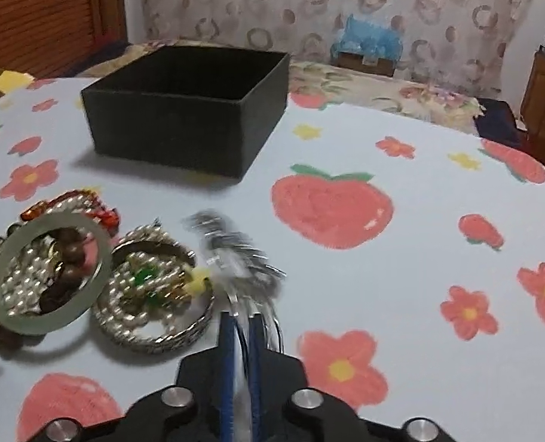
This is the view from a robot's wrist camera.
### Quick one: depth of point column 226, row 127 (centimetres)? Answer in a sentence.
From where the picture was taken, point column 226, row 127 is about 22.5 centimetres away.

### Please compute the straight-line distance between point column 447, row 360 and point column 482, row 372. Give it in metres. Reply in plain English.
Straight-line distance, point column 447, row 360 to point column 482, row 372: 0.021 metres.

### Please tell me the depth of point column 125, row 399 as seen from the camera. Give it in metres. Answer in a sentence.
The distance from the camera to point column 125, row 399 is 0.131 metres.

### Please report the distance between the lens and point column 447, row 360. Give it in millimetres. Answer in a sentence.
In this image, the depth of point column 447, row 360 is roughly 153 millimetres.

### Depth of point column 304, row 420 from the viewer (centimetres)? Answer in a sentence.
From the lens, point column 304, row 420 is about 7.4 centimetres away.

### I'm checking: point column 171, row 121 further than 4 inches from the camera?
Yes

